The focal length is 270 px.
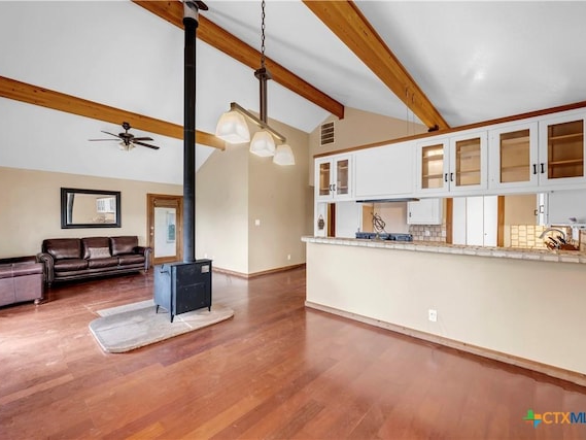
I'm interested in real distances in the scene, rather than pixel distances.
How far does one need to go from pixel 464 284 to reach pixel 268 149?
7.88 feet

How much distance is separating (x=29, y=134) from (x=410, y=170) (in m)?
6.47

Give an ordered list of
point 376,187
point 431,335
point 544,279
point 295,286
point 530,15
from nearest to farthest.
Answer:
point 530,15 → point 544,279 → point 431,335 → point 376,187 → point 295,286

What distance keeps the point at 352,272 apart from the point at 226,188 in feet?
13.0

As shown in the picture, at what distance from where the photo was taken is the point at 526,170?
2.62 m

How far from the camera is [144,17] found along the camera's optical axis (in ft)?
10.7

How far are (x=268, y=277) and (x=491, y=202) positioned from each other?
4.56 metres

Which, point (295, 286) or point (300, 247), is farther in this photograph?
point (300, 247)

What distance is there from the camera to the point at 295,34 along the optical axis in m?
3.20

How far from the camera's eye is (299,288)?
199 inches

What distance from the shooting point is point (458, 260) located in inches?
111

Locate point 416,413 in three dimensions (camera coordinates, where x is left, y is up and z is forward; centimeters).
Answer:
(-82, -129, 186)

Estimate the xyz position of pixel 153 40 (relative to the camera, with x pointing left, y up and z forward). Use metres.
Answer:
(1.89, 2.43, 3.63)

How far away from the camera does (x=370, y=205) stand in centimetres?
627

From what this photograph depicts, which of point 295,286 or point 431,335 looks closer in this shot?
point 431,335

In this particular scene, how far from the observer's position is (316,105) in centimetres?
607

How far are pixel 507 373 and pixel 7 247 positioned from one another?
26.3 ft

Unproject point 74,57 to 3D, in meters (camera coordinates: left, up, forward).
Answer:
(2.89, 2.15, 3.50)

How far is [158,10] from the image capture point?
10.2 feet

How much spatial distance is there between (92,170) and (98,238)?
1560 mm

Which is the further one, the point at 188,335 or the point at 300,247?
the point at 300,247

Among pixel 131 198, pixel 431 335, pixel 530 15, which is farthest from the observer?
pixel 131 198

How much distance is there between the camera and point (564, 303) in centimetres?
235
